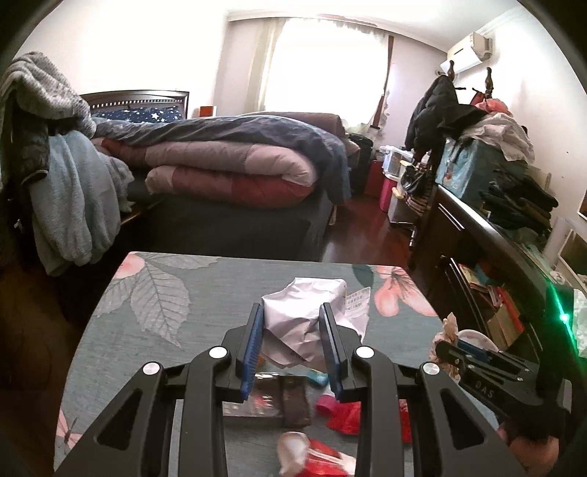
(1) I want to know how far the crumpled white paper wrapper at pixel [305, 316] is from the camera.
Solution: The depth at the crumpled white paper wrapper at pixel [305, 316] is 110 mm.
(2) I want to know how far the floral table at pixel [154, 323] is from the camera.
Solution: The depth at the floral table at pixel [154, 323] is 250 mm.
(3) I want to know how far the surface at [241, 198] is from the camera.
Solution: The depth at the surface at [241, 198] is 571 mm.
